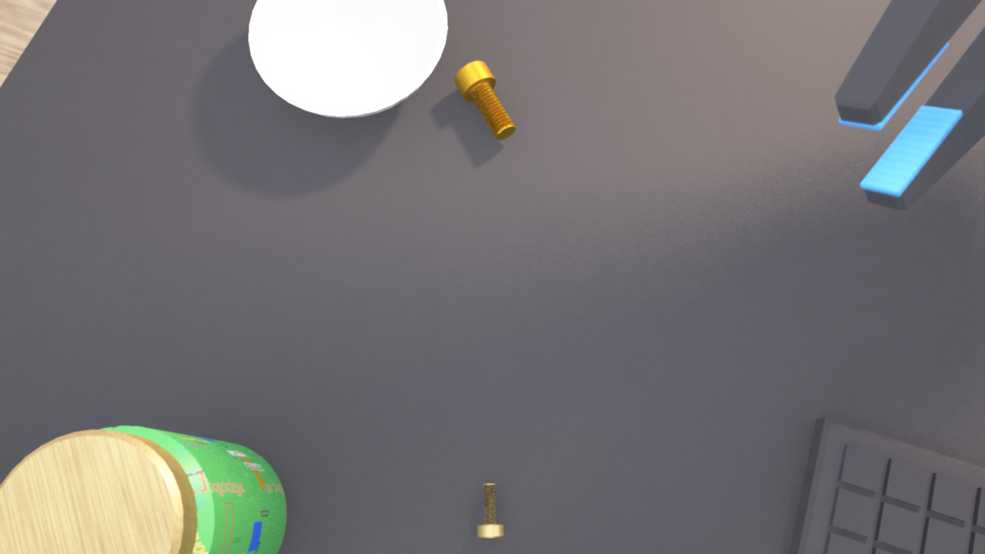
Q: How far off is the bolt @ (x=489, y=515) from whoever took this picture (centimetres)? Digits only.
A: 31.6
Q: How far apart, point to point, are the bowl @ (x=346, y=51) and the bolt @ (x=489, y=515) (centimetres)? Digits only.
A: 24.8
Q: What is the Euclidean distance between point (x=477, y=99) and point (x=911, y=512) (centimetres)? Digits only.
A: 27.2
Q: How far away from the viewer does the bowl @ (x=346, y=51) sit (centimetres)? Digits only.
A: 38.8
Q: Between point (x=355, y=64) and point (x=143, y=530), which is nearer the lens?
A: point (x=143, y=530)
